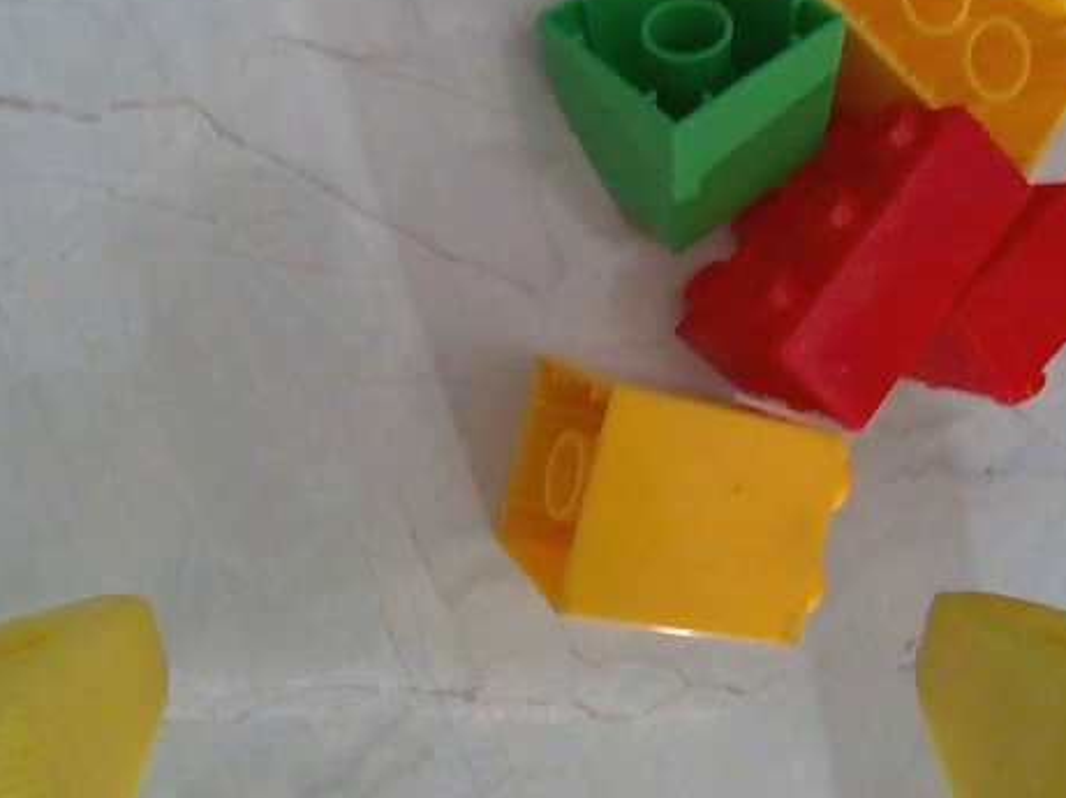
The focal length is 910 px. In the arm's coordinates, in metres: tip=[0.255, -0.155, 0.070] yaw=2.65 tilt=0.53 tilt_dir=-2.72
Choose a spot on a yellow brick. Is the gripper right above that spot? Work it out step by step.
Yellow brick: at (699, 510)
Spot straight below the gripper: (420, 511)
Gap right in the image: about 0.031 m
Gap up in the image: about 0.005 m
Image right, in the arm's axes = (cos(yaw), sin(yaw)) = (cos(2.65), sin(2.65)) = (-0.882, 0.472)
Image up, in the arm's axes = (-sin(yaw), cos(yaw)) = (-0.472, -0.882)
Move = gap right * image right + gap up * image up = 0.031 * (-0.882, 0.472) + 0.005 * (-0.472, -0.882) = (-0.030, 0.010) m
Goal = tip + move = (0.255, -0.155) + (-0.030, 0.010) = (0.225, -0.145) m
Distance to move = sqrt((-0.030)^2 + 0.010^2) = 0.032 m
Lined up (within 0.02 m)? 0.032 >= 0.02, so no
